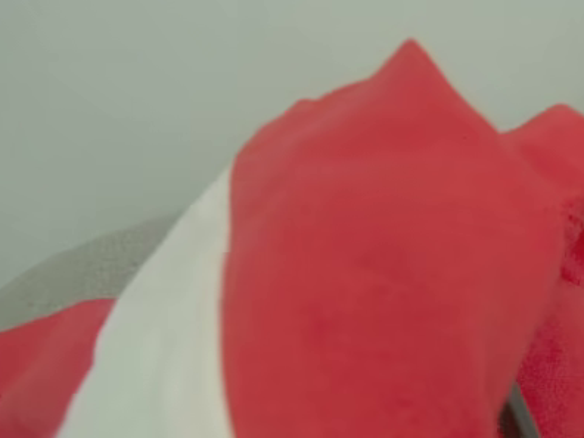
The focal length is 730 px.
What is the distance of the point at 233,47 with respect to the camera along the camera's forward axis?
409 mm

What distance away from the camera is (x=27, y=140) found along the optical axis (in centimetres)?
42.6

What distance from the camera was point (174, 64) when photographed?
0.411 m

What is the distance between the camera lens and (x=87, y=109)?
421 mm

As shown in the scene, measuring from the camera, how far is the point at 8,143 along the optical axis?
0.425 meters

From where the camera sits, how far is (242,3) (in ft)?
1.294

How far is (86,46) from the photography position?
39.9cm

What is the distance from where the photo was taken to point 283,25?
40.3 cm

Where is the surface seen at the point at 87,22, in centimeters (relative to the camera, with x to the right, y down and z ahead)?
(-9.7, -9.4, 39.1)

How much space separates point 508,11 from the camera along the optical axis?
1.330 feet
